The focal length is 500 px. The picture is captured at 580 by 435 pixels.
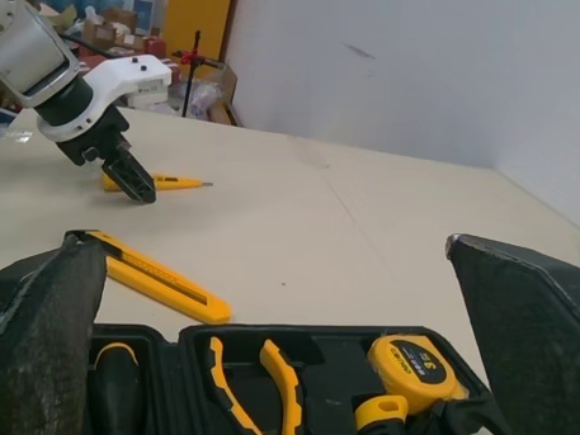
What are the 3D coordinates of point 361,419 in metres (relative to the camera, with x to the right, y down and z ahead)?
(0.037, 0.106, 0.268)

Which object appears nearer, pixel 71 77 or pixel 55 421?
pixel 55 421

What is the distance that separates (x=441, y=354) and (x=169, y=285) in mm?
191

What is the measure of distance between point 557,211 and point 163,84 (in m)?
0.631

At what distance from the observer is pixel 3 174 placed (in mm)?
441

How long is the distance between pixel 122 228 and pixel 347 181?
339 millimetres

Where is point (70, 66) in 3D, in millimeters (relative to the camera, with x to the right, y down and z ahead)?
(-174, -120, 378)

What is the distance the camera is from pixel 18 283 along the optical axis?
0.068 meters

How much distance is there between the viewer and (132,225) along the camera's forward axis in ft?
1.385

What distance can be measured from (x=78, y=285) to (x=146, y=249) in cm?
32.6

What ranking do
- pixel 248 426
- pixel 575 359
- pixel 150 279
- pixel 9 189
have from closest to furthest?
pixel 575 359, pixel 248 426, pixel 150 279, pixel 9 189

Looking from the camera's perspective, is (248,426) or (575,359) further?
(248,426)

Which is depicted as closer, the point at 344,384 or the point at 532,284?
the point at 532,284

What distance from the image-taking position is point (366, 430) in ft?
0.855

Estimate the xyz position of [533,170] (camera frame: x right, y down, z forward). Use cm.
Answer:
(38.9, -7.6, 83.2)

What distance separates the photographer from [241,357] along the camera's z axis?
29.5 centimetres

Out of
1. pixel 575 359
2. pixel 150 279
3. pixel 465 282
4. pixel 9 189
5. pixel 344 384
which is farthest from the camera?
pixel 9 189

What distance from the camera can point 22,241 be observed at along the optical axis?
0.361 meters

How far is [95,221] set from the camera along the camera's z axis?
1.353ft

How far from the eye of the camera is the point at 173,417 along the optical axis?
232 mm

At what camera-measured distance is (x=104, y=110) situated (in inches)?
16.13

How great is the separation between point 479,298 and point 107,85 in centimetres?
38.6
